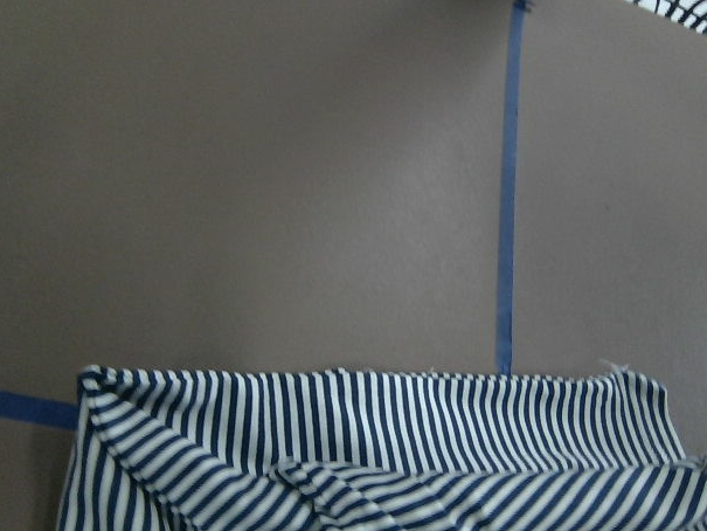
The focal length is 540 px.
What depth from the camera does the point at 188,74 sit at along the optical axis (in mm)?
294

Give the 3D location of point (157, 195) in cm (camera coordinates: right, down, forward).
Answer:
(-9.5, -3.4, 26.2)

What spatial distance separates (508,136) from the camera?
35.0 cm

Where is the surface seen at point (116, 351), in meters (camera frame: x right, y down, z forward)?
(-0.102, 0.037, 0.232)

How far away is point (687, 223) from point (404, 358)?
0.782 ft

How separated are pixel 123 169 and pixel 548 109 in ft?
0.896

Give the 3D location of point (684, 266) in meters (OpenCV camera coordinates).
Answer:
(0.216, 0.000, 0.356)

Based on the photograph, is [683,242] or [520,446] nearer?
[520,446]

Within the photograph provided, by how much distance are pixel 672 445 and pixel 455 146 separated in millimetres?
209

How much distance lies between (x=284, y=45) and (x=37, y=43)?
0.425 feet

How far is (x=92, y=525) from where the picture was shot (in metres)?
0.198

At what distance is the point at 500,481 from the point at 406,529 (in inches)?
2.24

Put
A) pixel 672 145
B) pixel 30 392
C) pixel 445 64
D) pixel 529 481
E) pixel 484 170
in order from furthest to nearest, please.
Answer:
pixel 672 145 > pixel 445 64 > pixel 484 170 > pixel 529 481 > pixel 30 392

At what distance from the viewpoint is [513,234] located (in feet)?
1.053

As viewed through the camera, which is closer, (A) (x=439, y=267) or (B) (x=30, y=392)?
(B) (x=30, y=392)

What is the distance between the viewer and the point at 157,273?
0.249 meters

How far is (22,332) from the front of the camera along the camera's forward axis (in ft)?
0.735

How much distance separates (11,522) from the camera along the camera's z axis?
0.654 ft

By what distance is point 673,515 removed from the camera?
26.2cm

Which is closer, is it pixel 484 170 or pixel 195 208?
pixel 195 208

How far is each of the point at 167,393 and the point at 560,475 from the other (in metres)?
0.189

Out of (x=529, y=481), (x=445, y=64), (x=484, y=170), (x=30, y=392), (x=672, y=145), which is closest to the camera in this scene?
(x=30, y=392)

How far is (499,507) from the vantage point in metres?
0.246
